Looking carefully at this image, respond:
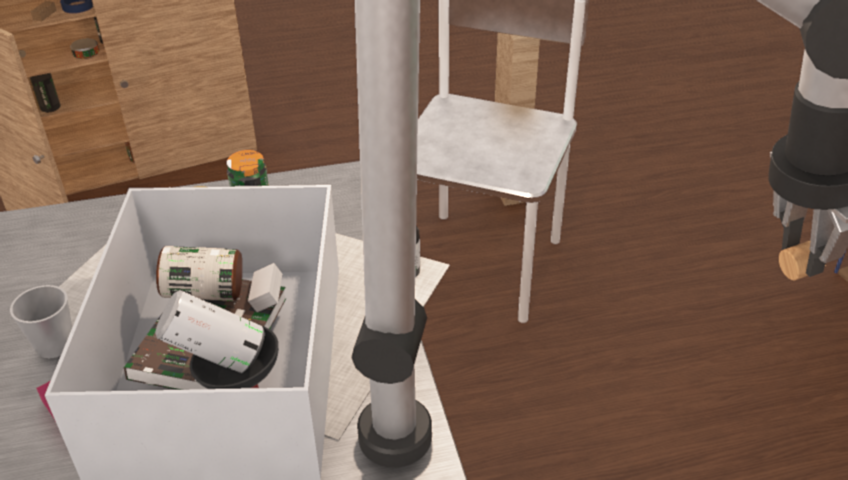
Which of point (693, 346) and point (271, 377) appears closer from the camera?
point (271, 377)

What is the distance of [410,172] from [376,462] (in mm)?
438

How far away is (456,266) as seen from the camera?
9.112ft

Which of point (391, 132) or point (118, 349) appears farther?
point (118, 349)

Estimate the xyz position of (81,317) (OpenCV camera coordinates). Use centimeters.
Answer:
(-43.0, 9.7, 112.2)

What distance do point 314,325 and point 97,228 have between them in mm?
620

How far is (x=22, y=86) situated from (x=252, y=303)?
1.527 metres

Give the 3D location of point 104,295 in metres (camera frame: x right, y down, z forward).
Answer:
(-0.431, 0.075, 1.204)

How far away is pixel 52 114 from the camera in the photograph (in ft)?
9.529

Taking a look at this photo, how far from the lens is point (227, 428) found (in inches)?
41.78

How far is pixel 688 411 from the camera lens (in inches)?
91.47

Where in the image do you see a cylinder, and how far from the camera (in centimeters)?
[795,261], 85.9 centimeters

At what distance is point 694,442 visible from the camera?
2.246 meters

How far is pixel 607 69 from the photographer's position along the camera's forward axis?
146.95 inches

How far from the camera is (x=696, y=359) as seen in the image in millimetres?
2464

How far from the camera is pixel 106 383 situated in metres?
1.206

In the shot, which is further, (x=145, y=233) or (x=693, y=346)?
(x=693, y=346)

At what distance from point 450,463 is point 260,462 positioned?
241 mm
